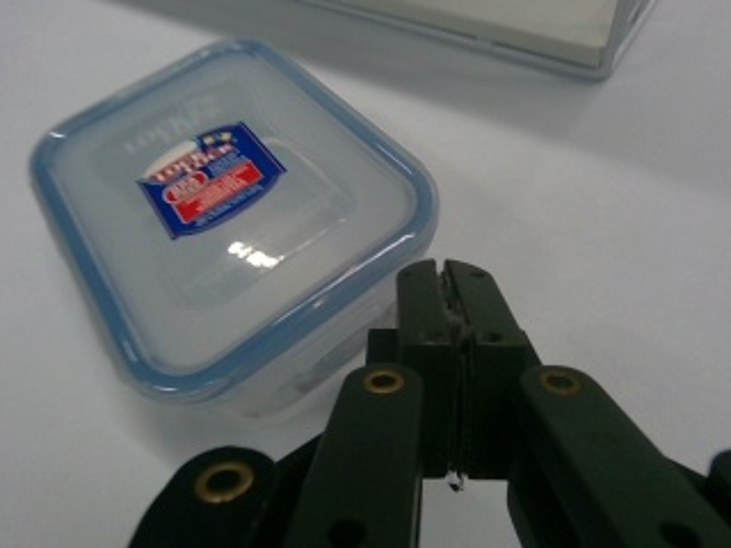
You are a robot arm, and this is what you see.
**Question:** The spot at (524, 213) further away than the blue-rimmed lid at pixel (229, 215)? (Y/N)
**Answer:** Y

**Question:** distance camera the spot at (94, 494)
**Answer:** 0.160 m

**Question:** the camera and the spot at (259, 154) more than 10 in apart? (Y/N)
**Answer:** N

